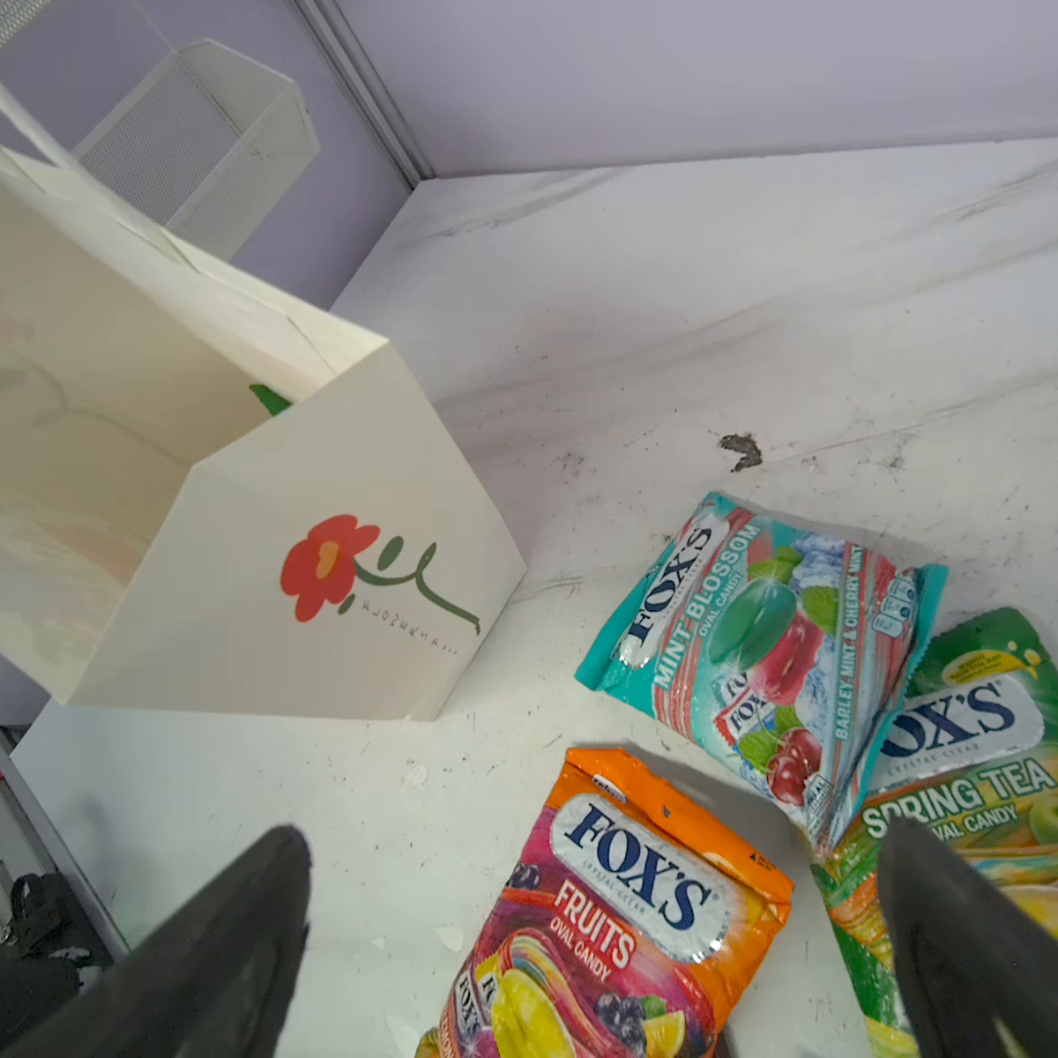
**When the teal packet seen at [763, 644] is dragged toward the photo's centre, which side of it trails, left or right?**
right

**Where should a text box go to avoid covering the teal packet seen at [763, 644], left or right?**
left

